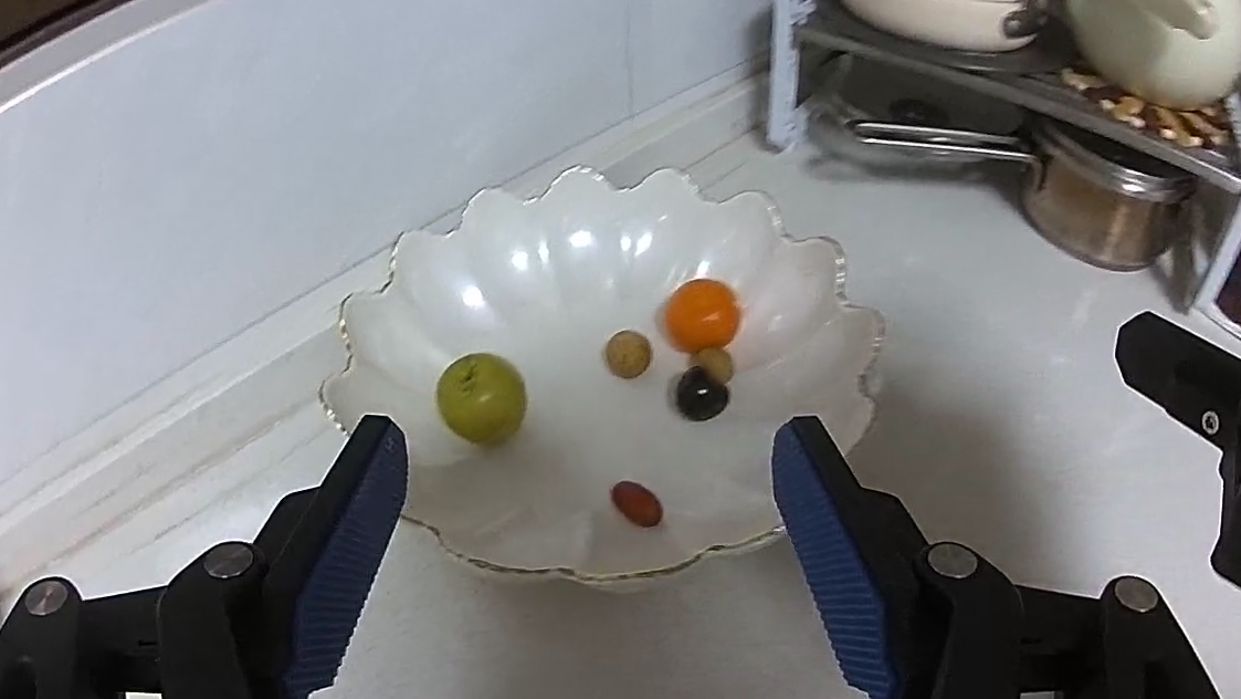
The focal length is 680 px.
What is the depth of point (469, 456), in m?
0.35
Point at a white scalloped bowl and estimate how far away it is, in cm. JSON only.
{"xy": [532, 281], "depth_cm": 44.0}
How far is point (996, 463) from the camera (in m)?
0.32
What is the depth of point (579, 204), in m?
0.45
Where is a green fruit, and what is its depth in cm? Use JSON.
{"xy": [483, 400], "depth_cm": 33.7}
